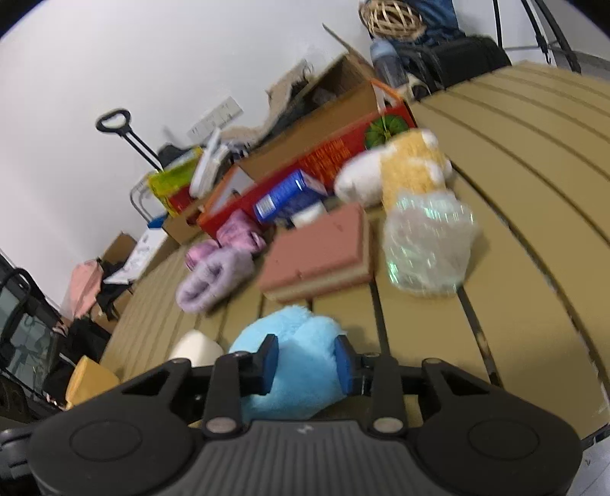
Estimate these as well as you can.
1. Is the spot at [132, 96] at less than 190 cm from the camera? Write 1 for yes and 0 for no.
1
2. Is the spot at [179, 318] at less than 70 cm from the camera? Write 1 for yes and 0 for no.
1
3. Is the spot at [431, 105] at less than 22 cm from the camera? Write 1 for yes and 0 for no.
0
